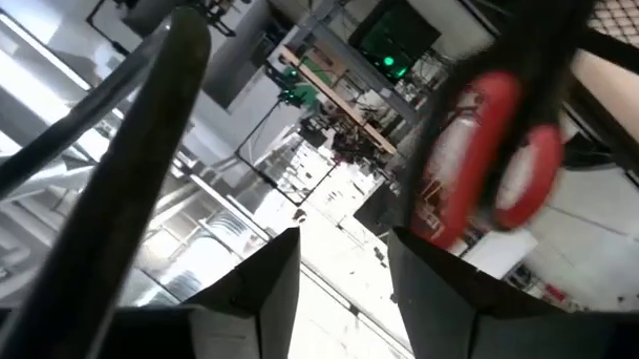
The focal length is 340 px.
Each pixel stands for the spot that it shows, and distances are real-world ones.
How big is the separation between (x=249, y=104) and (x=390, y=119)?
174.2 centimetres

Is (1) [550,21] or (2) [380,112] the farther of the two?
(2) [380,112]

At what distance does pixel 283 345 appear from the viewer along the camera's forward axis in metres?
0.079

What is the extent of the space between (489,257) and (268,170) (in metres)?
3.342

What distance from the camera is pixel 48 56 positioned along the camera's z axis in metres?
3.252

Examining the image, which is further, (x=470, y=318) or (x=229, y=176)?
(x=229, y=176)

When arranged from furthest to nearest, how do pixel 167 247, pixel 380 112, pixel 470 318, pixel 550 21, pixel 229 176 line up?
pixel 229 176 > pixel 167 247 > pixel 380 112 > pixel 550 21 > pixel 470 318

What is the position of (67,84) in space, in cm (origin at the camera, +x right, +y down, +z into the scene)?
(-250.7, -94.5, 333.4)

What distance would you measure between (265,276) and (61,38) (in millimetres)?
4322

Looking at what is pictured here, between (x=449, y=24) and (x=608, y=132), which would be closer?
(x=608, y=132)

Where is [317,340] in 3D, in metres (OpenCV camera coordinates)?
(-0.025, 1.837, 3.831)

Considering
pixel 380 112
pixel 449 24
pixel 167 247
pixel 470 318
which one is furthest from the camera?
pixel 167 247

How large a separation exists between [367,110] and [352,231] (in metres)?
1.379

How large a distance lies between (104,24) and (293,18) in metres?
1.969

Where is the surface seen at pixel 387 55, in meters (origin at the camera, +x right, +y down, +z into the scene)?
(0.527, -0.961, 2.640)

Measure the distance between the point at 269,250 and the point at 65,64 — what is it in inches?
165.29

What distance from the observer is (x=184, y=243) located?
12.301 ft

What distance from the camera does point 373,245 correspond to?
376.8 centimetres

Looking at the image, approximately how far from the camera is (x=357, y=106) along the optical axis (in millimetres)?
2983

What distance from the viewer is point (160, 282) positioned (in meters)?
3.674

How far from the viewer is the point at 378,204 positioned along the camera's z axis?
10.322 feet

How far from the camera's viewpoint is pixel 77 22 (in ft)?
10.670

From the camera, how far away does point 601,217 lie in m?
2.857
